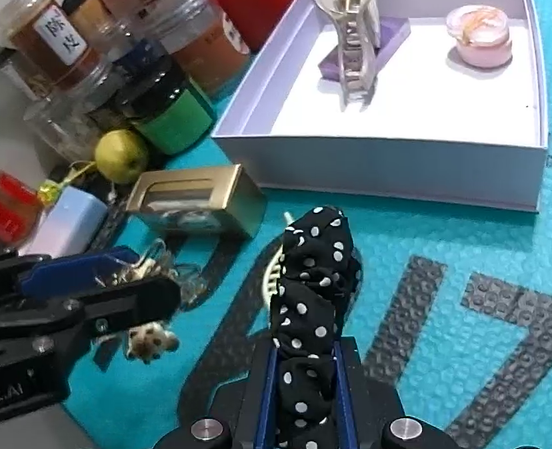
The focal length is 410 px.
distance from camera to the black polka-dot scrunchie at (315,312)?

Roughly 11.3 centimeters.

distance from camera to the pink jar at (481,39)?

Roughly 27.1 centimeters.

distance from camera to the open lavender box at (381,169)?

Roughly 24.9 centimeters.

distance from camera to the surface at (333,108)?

Roughly 33.7 centimeters.

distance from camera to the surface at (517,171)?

Roughly 20.0 centimeters.

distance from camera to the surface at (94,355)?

Roughly 30.8 centimeters.

